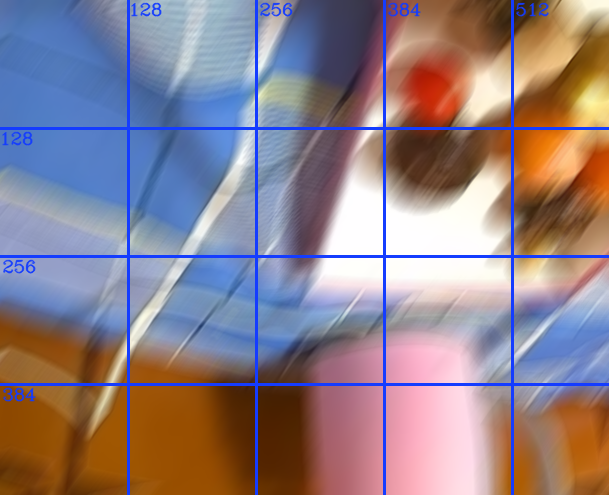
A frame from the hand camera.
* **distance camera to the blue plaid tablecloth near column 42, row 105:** 24 centimeters
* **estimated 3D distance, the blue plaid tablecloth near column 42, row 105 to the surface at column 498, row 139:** 22 centimeters
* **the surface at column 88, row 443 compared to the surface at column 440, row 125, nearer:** The surface at column 440, row 125
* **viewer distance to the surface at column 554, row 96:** 22 centimeters
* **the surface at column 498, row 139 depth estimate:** 25 centimeters
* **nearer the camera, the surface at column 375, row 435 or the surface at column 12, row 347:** The surface at column 375, row 435
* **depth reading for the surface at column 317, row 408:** 44 centimeters
